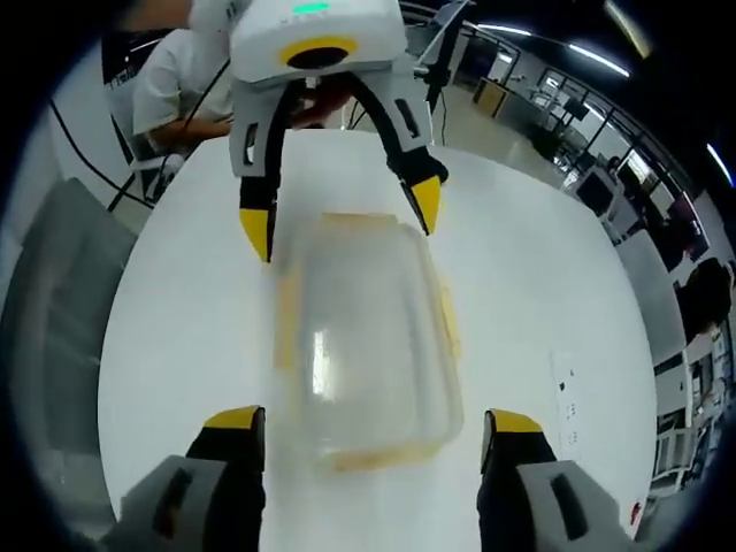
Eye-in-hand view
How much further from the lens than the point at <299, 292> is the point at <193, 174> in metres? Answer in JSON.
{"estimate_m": 0.063}
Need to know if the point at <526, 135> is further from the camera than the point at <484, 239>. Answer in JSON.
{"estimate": true}
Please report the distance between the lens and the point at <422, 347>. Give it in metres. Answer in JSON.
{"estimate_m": 0.230}
